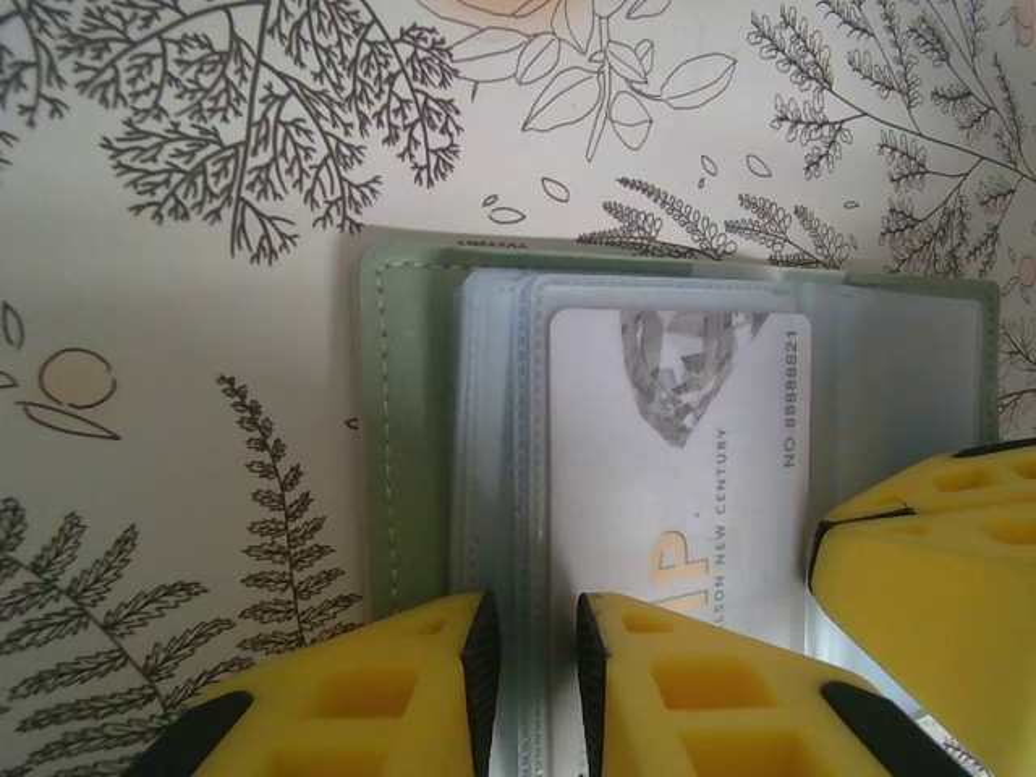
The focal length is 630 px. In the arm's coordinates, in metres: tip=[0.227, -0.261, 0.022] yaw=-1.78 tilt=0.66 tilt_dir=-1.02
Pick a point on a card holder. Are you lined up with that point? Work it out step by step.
Card holder: pixel (407, 439)
Where the gripper would land if lowered straight down: (533, 618)
Gap right in the image ≈ -0.016 m
Gap up in the image ≈ 0.027 m
Image right, in the arm's axes = (cos(yaw), sin(yaw)) = (cos(-1.78), sin(-1.78)) = (-0.208, -0.978)
Image up, in the arm's axes = (-sin(yaw), cos(yaw)) = (0.978, -0.208)
Move = gap right · image right + gap up · image up = -0.016 · (-0.208, -0.978) + 0.027 · (0.978, -0.208) = (0.030, 0.010) m
Goal = tip + move = (0.227, -0.261) + (0.030, 0.010) = (0.257, -0.251) m
Length of the move = √(0.030² + 0.010²) = 0.032 m
Lined up (within 0.02 m)? 0.032 ≥ 0.02, so no
